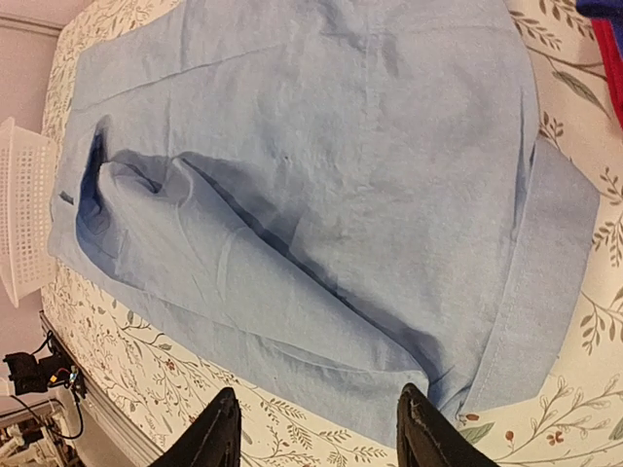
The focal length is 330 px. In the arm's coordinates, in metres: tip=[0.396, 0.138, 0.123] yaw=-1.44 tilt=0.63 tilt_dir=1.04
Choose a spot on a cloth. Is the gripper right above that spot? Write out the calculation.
Cloth: pixel (338, 228)
Going straight down, the gripper lands at: (407, 309)
Gap right in the picture ≈ -0.048 m
Gap up in the picture ≈ 0.047 m
Picture right, in the arm's axes = (cos(yaw), sin(yaw)) = (cos(-1.44), sin(-1.44)) = (0.130, -0.991)
Picture up, in the arm's axes = (-sin(yaw), cos(yaw)) = (0.991, 0.130)
Move = gap right · picture right + gap up · picture up = -0.048 · (0.130, -0.991) + 0.047 · (0.991, 0.130) = (0.040, 0.054) m
Goal = tip + move = (0.396, 0.138) + (0.040, 0.054) = (0.436, 0.192) m
Length of the move = √(0.040² + 0.054²) = 0.067 m
Lined up (within 0.02 m)? 0.067 ≥ 0.02, so no
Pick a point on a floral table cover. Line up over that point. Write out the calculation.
Floral table cover: pixel (157, 381)
Going straight down, the gripper lands at: (407, 309)
Gap right in the picture ≈ -0.298 m
Gap up in the picture ≈ -0.146 m
Picture right, in the arm's axes = (cos(yaw), sin(yaw)) = (cos(-1.44), sin(-1.44)) = (0.130, -0.991)
Picture up, in the arm's axes = (-sin(yaw), cos(yaw)) = (0.991, 0.130)
Move = gap right · picture right + gap up · picture up = -0.298 · (0.130, -0.991) + (-0.146) · (0.991, 0.130) = (-0.183, 0.276) m
Goal = tip + move = (0.396, 0.138) + (-0.183, 0.276) = (0.213, 0.414) m
Length of the move = √((-0.183)² + 0.276²) = 0.331 m
Lined up before the move (within 0.02 m)? 0.331 ≥ 0.02, so no
